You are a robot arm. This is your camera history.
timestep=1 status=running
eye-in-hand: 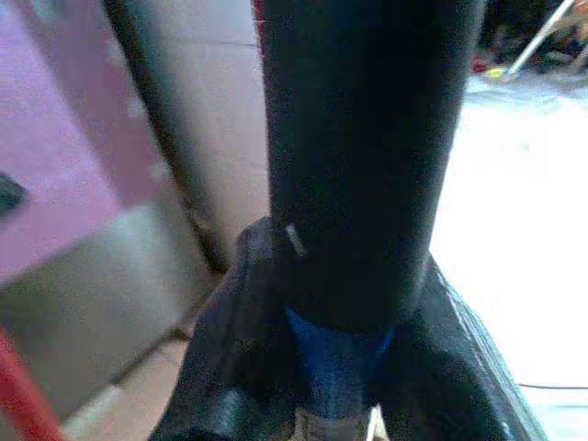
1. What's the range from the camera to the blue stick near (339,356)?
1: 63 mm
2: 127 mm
1
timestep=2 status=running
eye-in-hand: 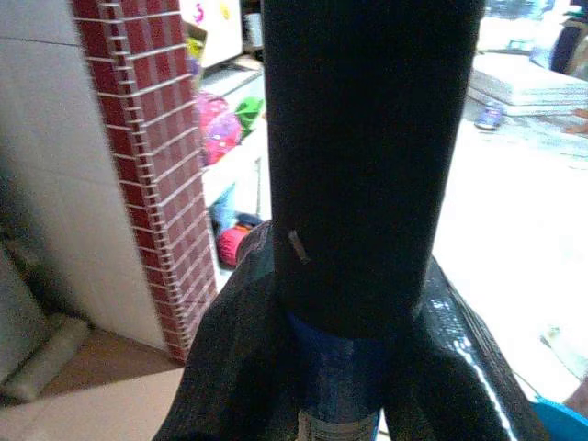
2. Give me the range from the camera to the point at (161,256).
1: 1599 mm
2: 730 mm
2
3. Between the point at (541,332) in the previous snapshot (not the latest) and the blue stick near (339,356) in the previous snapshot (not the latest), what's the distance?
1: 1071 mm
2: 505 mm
1
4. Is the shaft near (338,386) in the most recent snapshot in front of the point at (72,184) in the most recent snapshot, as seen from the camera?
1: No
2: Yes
2
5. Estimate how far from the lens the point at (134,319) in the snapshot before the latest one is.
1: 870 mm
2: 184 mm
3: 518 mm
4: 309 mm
1
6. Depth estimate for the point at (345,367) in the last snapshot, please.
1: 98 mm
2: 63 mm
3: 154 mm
2
